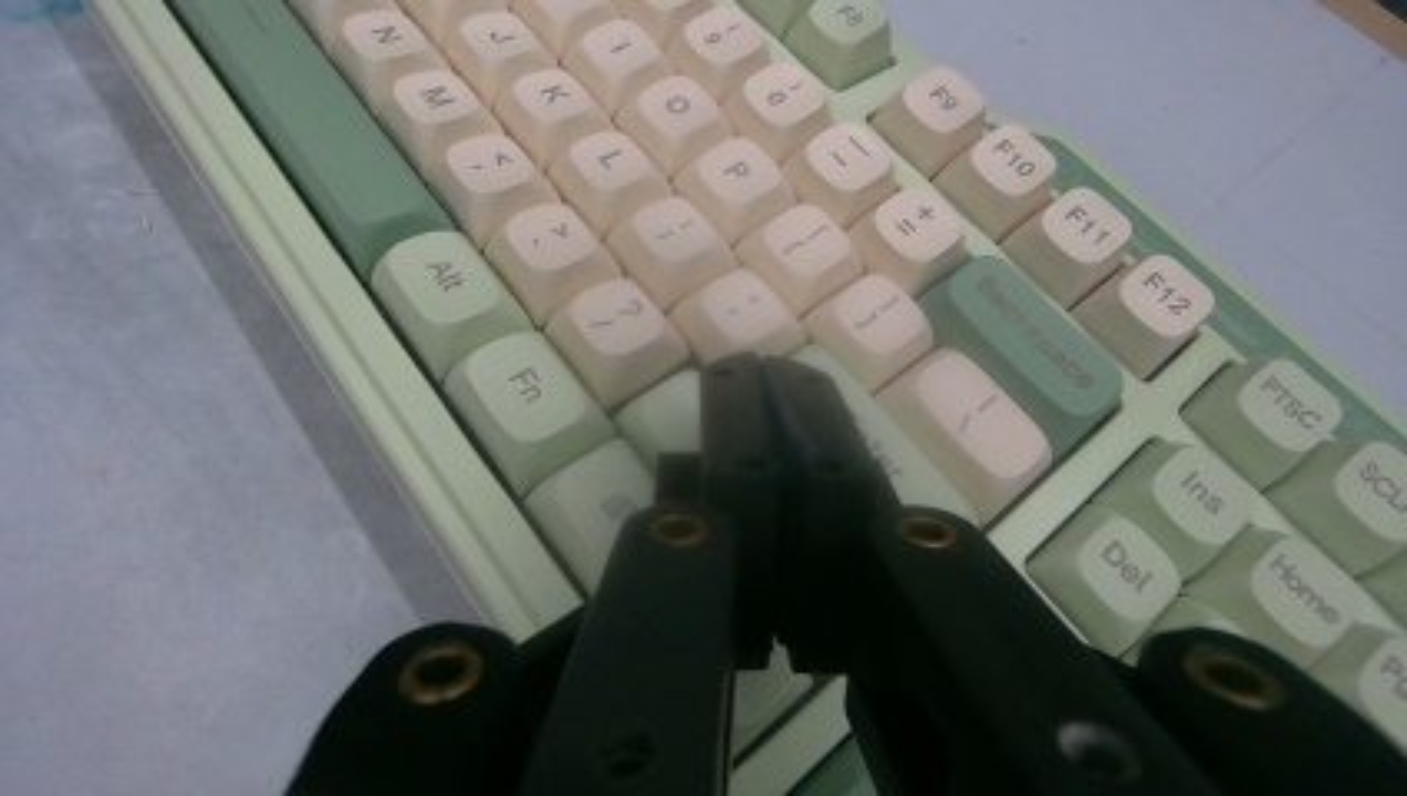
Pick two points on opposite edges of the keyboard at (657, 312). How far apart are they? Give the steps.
Physical span ≈ 20.5 cm
Endpoints: (252, 261), (1368, 403)
Span in the image = sqrt((1368 - 252)^2 + (403 - 261)^2) = 1125 px
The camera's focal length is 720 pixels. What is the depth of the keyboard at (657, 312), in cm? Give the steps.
Distance = focal length * physical span / span in the image = 720 * 20.5 / 1125 = 13.1 cm
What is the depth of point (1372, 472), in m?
0.118
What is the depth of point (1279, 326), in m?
0.144
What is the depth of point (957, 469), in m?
0.115
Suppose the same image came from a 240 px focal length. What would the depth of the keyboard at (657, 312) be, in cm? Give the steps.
Distance = focal length * physical span / span in the image = 240 * 20.5 / 1125 = 4.4 cm
